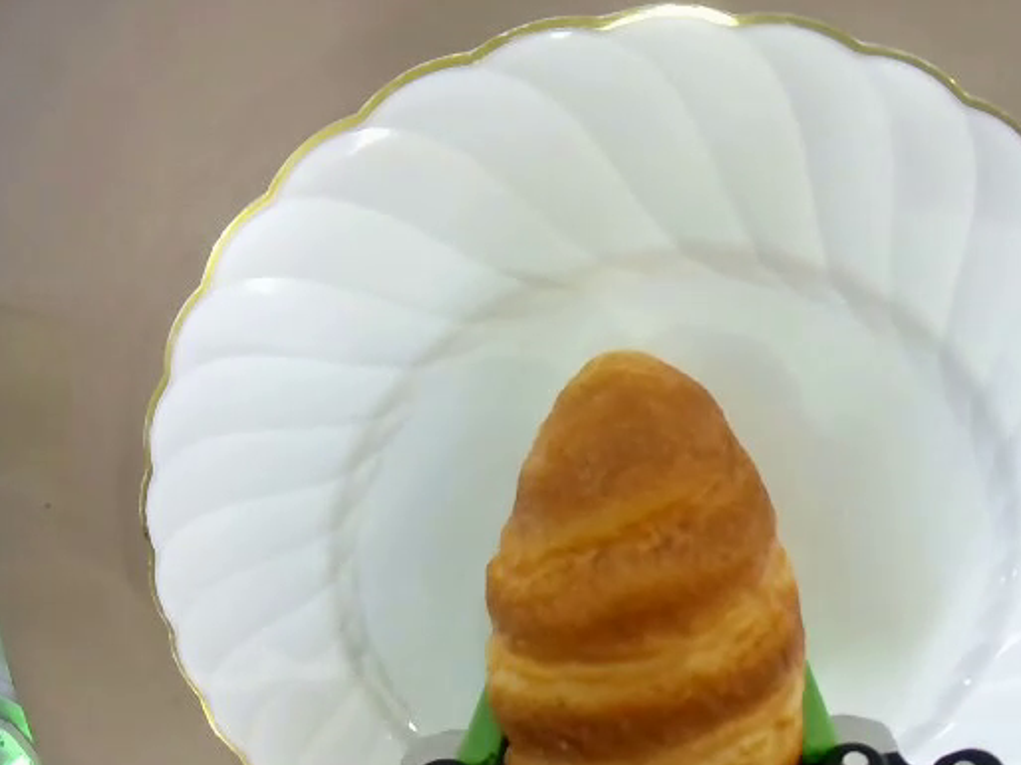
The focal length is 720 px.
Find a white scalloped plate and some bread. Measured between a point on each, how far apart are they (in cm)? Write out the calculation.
White scalloped plate: at (763, 201), depth ≈ 10.6 cm
Bread: at (644, 646), depth ≈ 10.4 cm
Difference across the image ≈ 7.1 cm
Depth difference = 10.6 - 10.4 = 0.2 cm
Straight-line distance = sqrt(difference across the image^2 + depth difference^2) = sqrt(7.1^2 + 0.2^2) = 7.1 cm
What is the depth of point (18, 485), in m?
0.136
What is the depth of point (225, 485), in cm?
12.3
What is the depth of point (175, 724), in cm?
16.7
